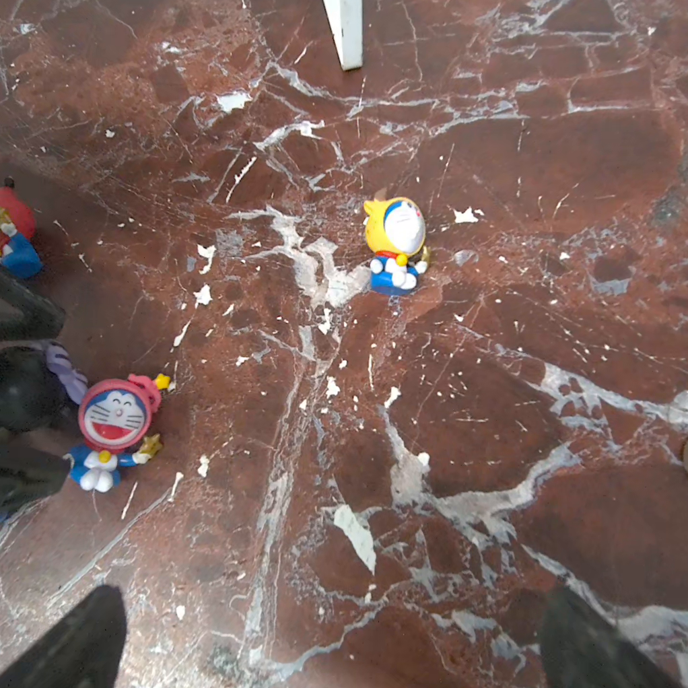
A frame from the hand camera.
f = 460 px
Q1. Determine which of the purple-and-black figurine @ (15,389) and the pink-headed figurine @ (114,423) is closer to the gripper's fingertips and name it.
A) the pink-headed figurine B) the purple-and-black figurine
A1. A) the pink-headed figurine

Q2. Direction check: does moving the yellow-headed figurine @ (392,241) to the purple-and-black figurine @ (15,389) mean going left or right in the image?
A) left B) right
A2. A) left

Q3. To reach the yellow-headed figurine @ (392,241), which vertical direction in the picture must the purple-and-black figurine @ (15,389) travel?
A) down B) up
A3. B) up

